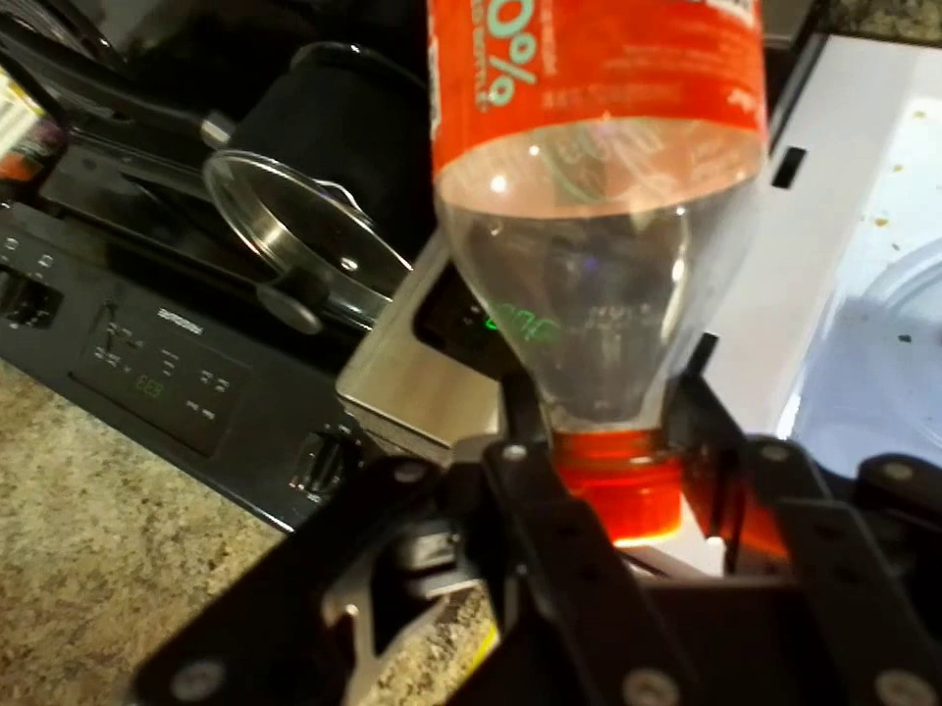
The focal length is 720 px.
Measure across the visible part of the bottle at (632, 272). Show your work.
Real size ≈ 6.0 cm
Endpoints: (460, 272), (735, 272)
Size in pixels = 735 - 460 = 275 px
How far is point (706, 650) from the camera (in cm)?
8.5
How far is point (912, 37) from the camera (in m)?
0.335
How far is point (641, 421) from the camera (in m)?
0.155
